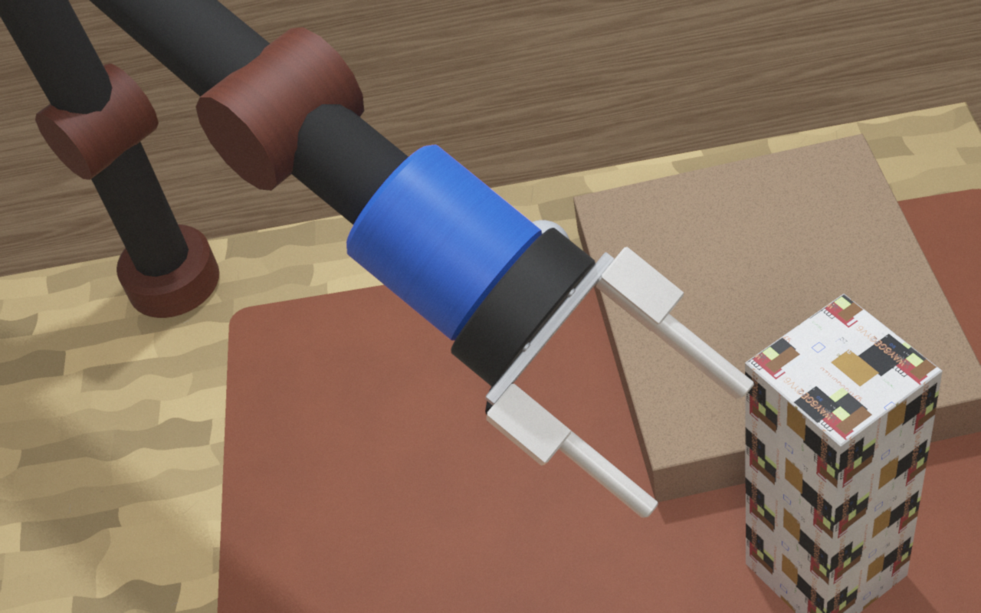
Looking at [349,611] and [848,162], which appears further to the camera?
[848,162]

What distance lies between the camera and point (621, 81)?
2111 mm

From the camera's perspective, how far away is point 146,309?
1.086 m

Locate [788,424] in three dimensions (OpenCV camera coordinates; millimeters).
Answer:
(153, 61, 725)

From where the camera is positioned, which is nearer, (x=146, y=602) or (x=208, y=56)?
(x=208, y=56)

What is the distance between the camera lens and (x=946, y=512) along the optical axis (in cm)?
89.1

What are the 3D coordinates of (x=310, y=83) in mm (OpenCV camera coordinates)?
(-87, -107, 679)

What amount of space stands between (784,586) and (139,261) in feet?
1.748

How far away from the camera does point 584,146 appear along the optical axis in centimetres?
203.3

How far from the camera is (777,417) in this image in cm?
73.1

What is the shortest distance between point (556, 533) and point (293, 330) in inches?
10.78

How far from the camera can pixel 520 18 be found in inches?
88.19

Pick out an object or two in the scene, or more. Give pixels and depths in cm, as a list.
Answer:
- box (759,287): 97.7 cm

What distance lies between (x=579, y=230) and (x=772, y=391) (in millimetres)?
376

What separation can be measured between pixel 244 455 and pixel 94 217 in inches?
46.65

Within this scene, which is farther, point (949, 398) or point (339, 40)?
point (339, 40)

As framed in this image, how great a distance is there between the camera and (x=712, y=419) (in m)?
0.913

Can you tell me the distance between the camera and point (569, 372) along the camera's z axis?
1004mm
